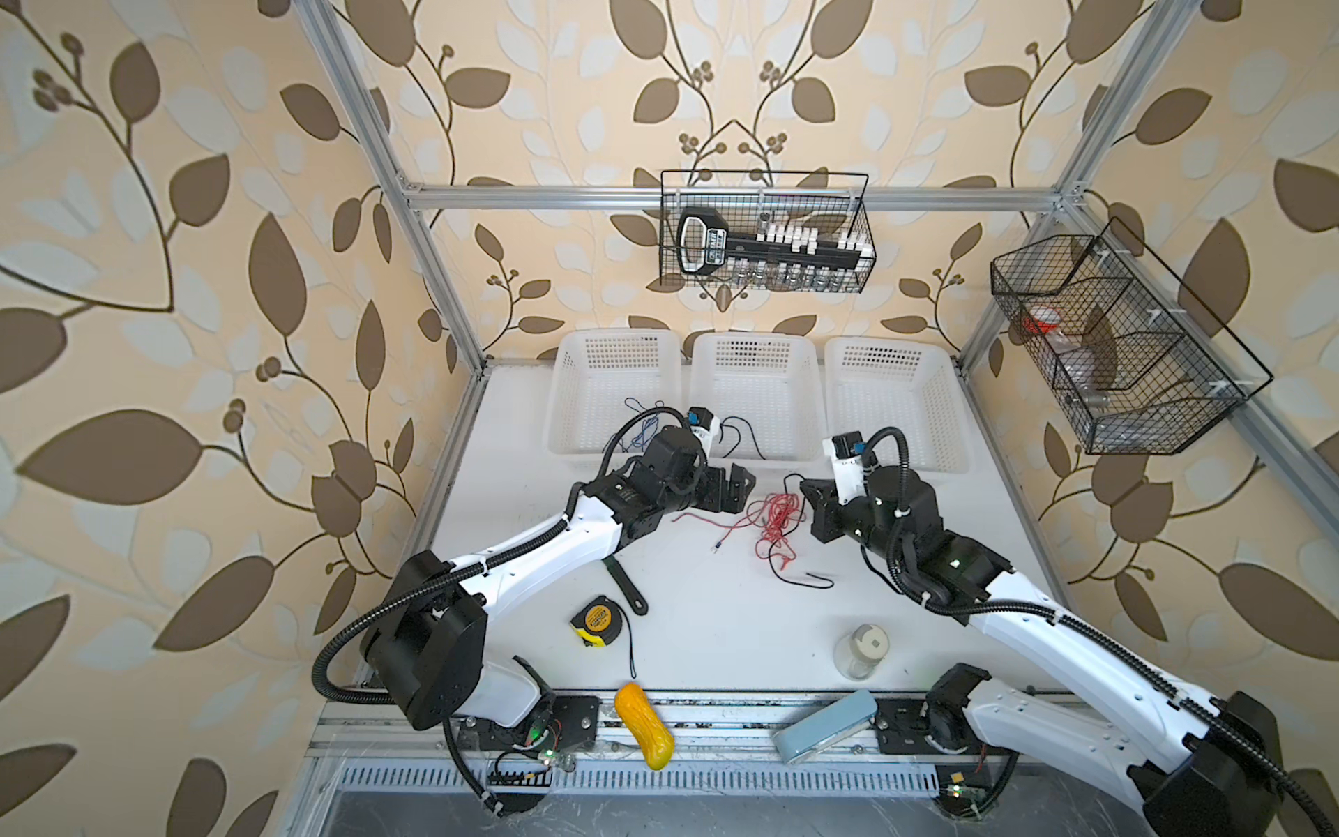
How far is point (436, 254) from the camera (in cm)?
103.7
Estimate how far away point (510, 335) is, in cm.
120.2
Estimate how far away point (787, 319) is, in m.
1.162
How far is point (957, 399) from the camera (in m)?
1.026
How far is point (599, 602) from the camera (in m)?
0.846
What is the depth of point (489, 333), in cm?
120.0
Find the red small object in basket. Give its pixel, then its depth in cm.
(1047, 328), 82.2 cm
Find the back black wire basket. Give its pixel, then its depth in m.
(720, 229), 0.832 m
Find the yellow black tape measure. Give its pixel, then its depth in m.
(601, 621), 0.819 m
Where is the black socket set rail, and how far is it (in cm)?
(706, 243), 85.5 cm
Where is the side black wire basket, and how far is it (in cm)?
(1139, 367), 73.6 cm
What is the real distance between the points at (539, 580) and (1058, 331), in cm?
86.4
